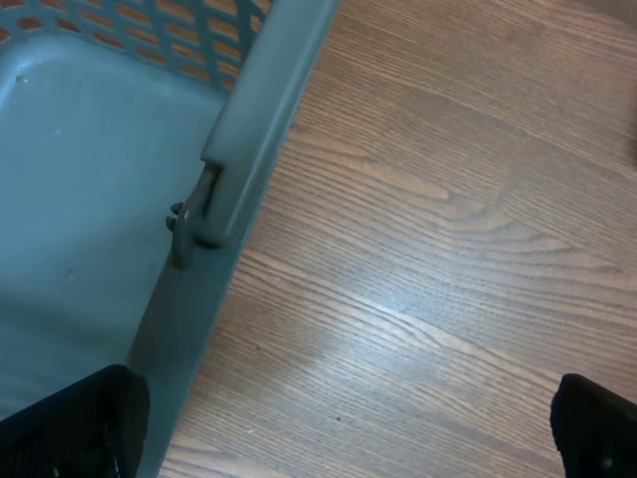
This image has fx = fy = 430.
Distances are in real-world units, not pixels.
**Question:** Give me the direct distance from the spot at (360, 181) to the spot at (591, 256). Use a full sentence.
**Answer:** Measured in 3D, the distance from the spot at (360, 181) to the spot at (591, 256) is 0.235 m.

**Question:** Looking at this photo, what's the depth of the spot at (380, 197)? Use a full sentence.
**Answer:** In camera coordinates, the spot at (380, 197) has a depth of 0.395 m.

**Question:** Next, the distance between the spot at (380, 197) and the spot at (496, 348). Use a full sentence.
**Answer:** distance from the spot at (380, 197) to the spot at (496, 348) is roughly 0.174 m

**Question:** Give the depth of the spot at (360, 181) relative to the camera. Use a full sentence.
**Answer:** The distance between the lens and the spot at (360, 181) is 0.396 m.

